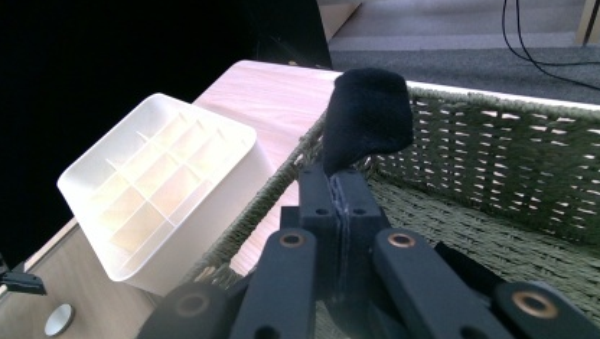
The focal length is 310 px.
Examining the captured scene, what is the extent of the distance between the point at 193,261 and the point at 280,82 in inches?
12.94

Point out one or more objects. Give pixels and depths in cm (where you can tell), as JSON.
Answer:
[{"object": "sock", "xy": [368, 116]}, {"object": "basket wall", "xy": [501, 157], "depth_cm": 21.6}]

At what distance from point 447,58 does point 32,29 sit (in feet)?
5.065

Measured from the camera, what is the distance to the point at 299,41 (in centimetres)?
139.7

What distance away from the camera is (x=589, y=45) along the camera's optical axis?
1118mm

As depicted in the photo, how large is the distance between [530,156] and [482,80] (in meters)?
1.214

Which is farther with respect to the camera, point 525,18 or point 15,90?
point 525,18

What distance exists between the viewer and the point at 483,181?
24.4cm

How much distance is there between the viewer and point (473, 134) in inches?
8.54

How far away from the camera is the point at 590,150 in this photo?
17.3cm

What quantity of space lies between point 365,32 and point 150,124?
1.563m

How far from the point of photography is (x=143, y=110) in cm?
50.5

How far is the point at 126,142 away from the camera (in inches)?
19.56

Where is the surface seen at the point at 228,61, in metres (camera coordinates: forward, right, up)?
(1.552, -0.354, 0.538)

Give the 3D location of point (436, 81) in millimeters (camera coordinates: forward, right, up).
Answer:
(1314, 574, 371)

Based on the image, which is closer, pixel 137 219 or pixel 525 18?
pixel 137 219

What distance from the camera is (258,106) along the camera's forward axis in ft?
1.673

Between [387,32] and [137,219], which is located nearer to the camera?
[137,219]
